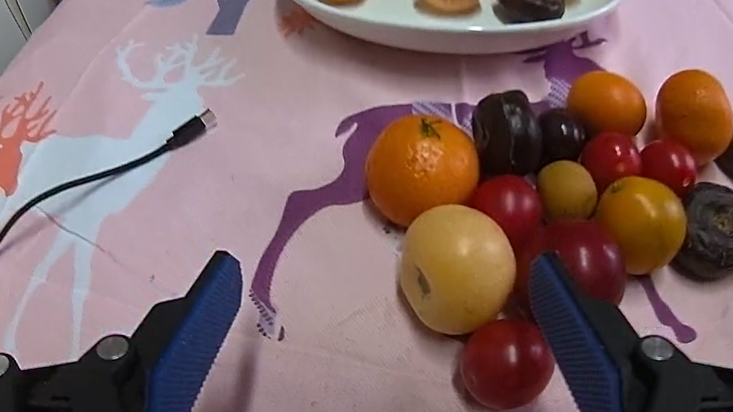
How far off is the pale yellow round fruit at (456, 269) from the tan-orange fruit at (420, 165)?
=> Measured point to point, the tan-orange fruit at (420, 165) and the pale yellow round fruit at (456, 269) are 4.4 centimeters apart.
Distance of the pale yellow round fruit at (456, 269) from the lens?
=> Seen from the camera, the pale yellow round fruit at (456, 269) lies at a depth of 13.1 centimeters.
please estimate depth for the tan-orange fruit at (420, 165)
=> The distance from the camera to the tan-orange fruit at (420, 165) is 16.2 centimeters.
